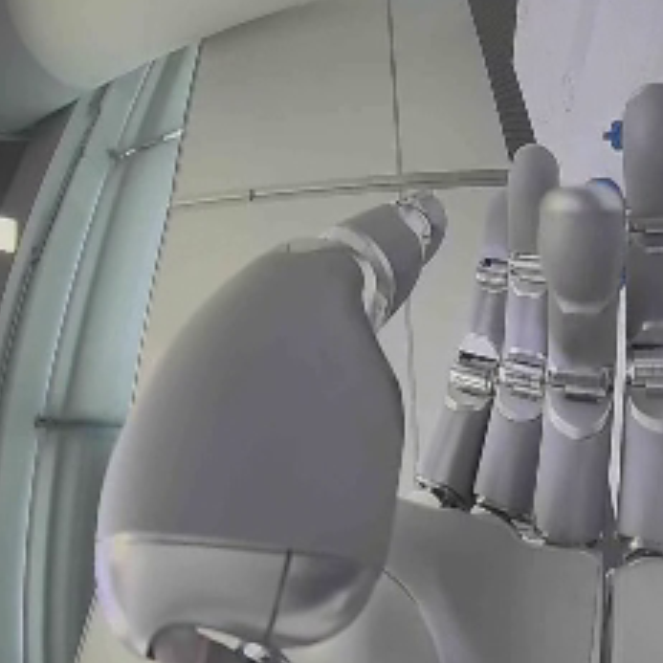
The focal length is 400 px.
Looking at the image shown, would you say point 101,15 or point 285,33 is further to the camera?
point 285,33

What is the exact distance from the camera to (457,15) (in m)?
1.197

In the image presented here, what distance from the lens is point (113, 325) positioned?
171.9 centimetres

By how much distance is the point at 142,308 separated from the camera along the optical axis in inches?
65.72

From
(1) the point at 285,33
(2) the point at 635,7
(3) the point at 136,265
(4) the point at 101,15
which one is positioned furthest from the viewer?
(3) the point at 136,265

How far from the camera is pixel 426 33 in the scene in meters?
1.214

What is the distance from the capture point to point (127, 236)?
181.2 centimetres

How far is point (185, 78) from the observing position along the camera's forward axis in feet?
6.177

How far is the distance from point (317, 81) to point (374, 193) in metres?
0.466

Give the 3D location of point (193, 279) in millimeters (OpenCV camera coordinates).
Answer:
(-453, -128, 1231)

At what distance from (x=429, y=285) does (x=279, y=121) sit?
733mm

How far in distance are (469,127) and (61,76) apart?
1.655 metres

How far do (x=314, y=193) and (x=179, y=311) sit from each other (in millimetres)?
522

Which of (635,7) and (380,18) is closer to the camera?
(635,7)

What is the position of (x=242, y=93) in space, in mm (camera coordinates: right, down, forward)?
(-361, -717, 1357)

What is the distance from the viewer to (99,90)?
5.996 ft

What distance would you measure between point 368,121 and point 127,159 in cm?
149.3

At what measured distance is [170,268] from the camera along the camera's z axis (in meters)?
1.266

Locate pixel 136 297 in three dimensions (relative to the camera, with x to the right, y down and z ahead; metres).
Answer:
(-0.913, -0.112, 1.706)

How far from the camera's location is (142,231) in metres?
1.787

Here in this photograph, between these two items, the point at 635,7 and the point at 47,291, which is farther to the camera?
the point at 47,291

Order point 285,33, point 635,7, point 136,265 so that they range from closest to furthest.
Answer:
1. point 635,7
2. point 285,33
3. point 136,265

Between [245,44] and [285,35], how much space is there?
179 mm
